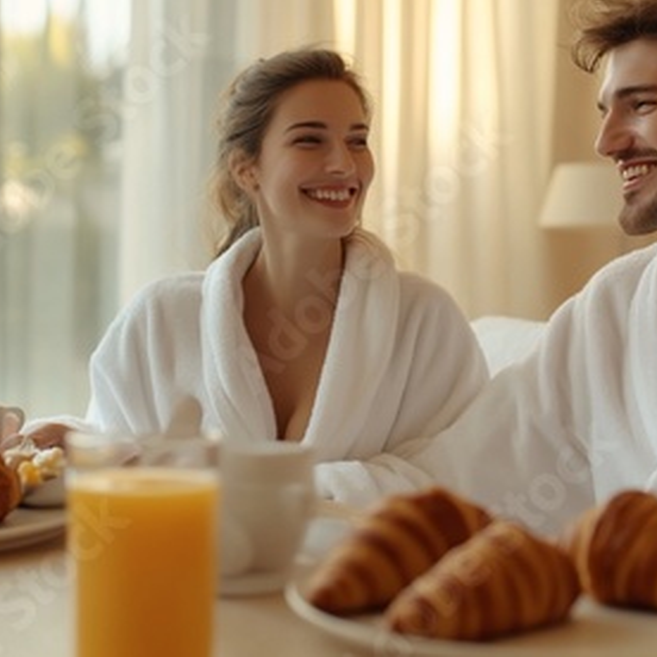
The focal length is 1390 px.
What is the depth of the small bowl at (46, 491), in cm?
118.4
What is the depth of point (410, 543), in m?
0.801
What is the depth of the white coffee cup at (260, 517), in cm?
90.2
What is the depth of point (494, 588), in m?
0.750
